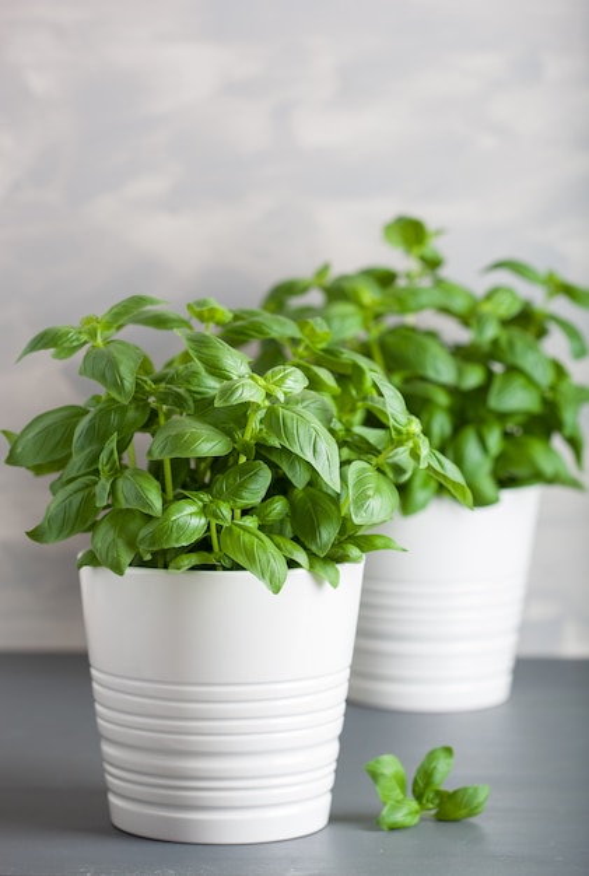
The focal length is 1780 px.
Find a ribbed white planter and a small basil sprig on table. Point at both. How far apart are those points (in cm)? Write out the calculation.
Ribbed white planter: pixel (220, 698), depth ≈ 84.5 cm
Small basil sprig on table: pixel (423, 791), depth ≈ 90.5 cm
Difference across the image ≈ 11.5 cm
Depth difference = 90.5 - 84.5 = 6.0 cm
Straight-line distance = √(difference across the image² + depth difference²) = √(11.5² + 6.0²) = 13.0 cm
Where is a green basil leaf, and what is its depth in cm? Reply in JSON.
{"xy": [305, 440], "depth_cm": 81.9}
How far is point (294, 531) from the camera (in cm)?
86.7
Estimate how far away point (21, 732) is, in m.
1.069
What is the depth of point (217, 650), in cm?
84.1
